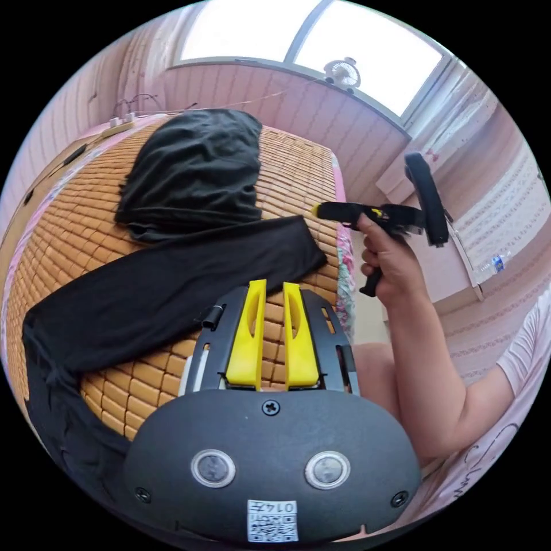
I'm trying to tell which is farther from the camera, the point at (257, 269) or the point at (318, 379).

The point at (257, 269)

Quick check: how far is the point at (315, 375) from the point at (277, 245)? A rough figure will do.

19 centimeters

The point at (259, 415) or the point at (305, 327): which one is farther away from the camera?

The point at (305, 327)

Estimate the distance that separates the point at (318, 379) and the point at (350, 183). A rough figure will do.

142 centimeters

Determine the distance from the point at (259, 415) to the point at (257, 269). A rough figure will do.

17 centimeters

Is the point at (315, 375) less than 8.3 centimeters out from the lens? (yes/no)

Yes

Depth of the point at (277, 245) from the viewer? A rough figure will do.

22 centimeters

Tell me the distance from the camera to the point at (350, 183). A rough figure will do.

108 centimeters

